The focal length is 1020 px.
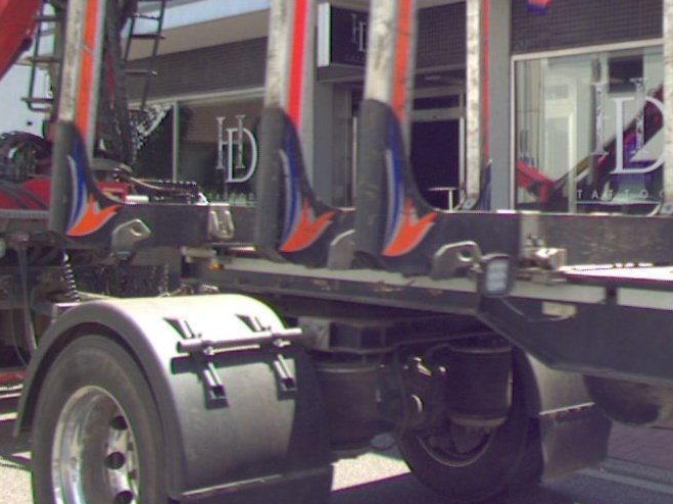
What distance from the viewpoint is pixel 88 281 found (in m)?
6.08

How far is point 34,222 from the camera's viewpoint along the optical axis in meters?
5.85

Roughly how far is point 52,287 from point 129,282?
1.37ft

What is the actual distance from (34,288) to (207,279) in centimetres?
142

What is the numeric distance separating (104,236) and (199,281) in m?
1.24

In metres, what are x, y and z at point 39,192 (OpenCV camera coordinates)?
(-1.59, -0.33, 5.85)

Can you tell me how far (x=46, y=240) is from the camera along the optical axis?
18.6 feet

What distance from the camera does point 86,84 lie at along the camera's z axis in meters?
6.42

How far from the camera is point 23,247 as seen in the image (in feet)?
18.9

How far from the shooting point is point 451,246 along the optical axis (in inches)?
174

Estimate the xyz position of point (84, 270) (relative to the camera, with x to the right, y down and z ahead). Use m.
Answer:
(-1.33, 0.09, 5.78)

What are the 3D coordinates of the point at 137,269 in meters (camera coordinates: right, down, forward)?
(-1.16, 0.09, 6.37)

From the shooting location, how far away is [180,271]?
6.89 meters

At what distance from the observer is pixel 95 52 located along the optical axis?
6511mm

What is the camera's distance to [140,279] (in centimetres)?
625
